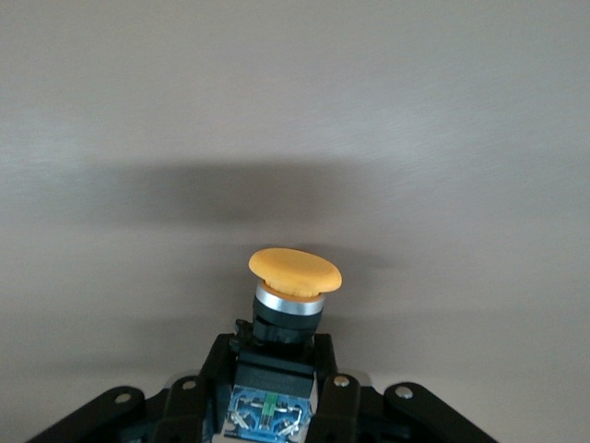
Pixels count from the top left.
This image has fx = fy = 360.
Prompt: Measure pixel (x=292, y=288) to the button @ (x=295, y=277), straight line. I need it in millimeters. Just the number.
Response: 4

Prompt: Checking: how far is pixel (x=8, y=175) from my camera right now (millimeters)? Just the number.
Response: 169

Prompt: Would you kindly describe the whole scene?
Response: A black gripper reaches in from the bottom edge, with its jaws around a push button that has a rounded yellow-orange top, a silver ring and a translucent blue base. Behind it is a plain, pale grey surface with soft shadows and faint reflections.

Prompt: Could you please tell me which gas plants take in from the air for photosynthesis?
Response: Carbon dioxide.

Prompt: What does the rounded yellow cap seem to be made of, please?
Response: It looks like plastic.

Prompt: Between the button @ (x=295, y=277) and pixel (x=146, y=317), what's closest to the camera?
Response: button @ (x=295, y=277)

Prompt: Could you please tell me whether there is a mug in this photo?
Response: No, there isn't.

Prompt: does pixel (x=163, y=319) sit closer to the lens than pixel (x=292, y=288) does
Reply YES or NO.
Response: NO

